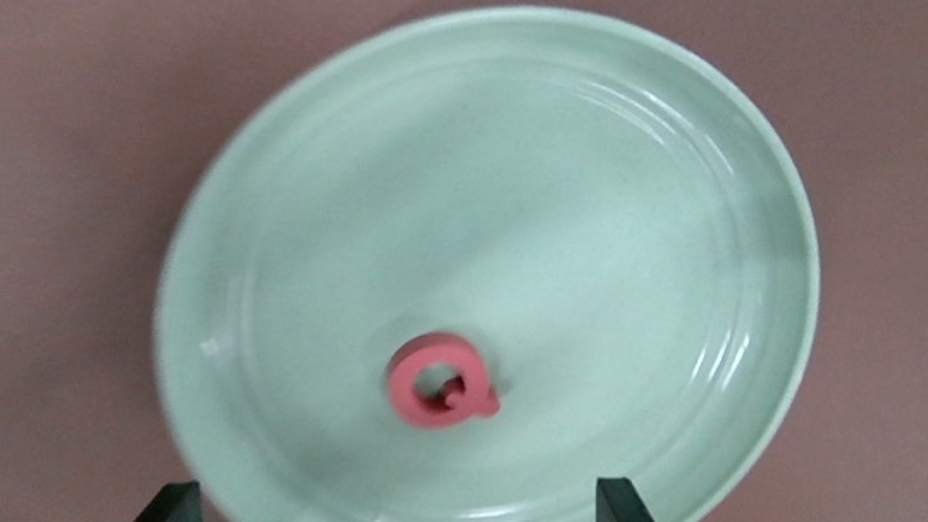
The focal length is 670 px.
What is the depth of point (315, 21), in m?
0.18
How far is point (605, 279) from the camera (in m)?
0.22
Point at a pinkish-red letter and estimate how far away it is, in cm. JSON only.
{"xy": [445, 379], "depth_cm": 22.2}
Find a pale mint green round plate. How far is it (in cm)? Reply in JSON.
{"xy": [579, 178], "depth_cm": 20.5}
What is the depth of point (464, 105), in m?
0.19
